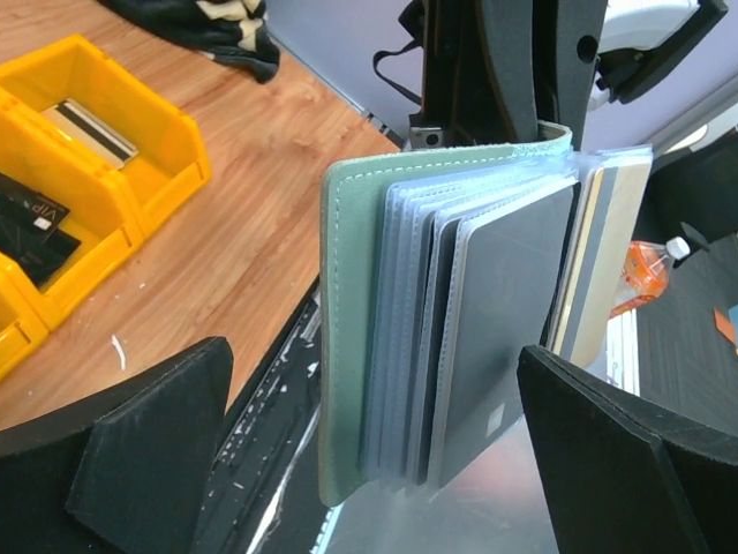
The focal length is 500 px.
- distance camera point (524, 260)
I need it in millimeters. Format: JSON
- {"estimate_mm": 132}
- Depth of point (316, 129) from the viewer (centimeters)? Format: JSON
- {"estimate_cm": 74.3}
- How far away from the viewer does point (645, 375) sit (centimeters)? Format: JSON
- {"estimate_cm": 256.0}
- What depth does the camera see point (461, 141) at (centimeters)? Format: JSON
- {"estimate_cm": 21.1}
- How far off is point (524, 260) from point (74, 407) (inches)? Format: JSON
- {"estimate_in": 4.2}
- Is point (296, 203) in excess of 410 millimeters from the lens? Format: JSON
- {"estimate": true}
